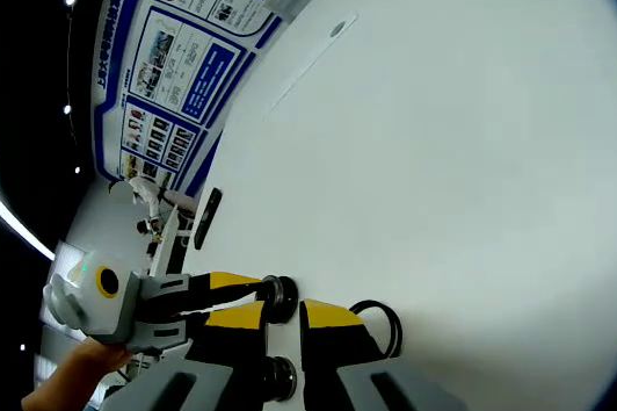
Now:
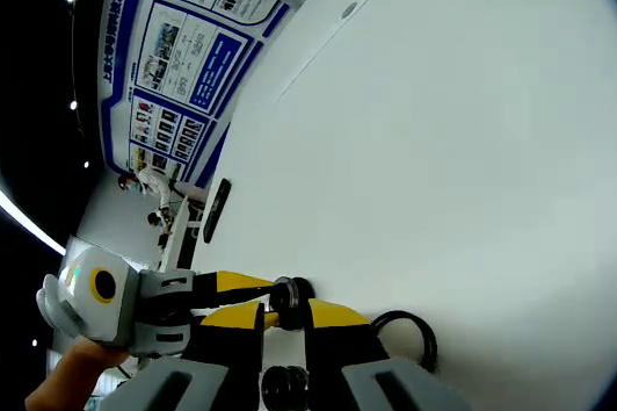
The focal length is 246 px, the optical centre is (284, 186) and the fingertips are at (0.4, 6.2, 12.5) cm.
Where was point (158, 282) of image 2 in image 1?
[157, 285]
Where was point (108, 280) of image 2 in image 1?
[112, 277]
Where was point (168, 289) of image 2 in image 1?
[167, 290]
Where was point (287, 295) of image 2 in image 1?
[272, 291]
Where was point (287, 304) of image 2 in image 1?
[272, 300]
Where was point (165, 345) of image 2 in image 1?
[161, 339]
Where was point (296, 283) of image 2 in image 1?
[281, 281]
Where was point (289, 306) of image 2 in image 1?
[274, 301]
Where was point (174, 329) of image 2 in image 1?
[171, 325]
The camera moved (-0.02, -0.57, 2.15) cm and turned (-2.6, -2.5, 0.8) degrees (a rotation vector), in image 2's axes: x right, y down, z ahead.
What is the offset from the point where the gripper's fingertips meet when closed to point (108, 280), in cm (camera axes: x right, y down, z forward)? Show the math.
In image 1: (112, 277)
Lens distortion: too large to triangulate
Depth ≈ 14.6 cm
Right of the camera ≈ -13.8 cm
Down from the camera ≈ 7.4 cm
Offset = (right, down, depth) - fingertips = (-13.8, 7.4, 14.6) - (0.4, 6.2, 12.5) = (-14.2, 1.2, 2.1) cm
Between the fingers? no
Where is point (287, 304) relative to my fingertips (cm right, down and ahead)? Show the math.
In image 1: (272, 300)
Lens distortion: too large to triangulate
Depth ≈ 16.7 cm
Right of the camera ≈ 0.2 cm
Down from the camera ≈ 8.8 cm
Offset = (right, down, depth) - fingertips = (0.2, 8.8, 16.7) - (0.4, 6.2, 12.5) = (-0.2, 2.6, 4.2) cm
Between the fingers? no
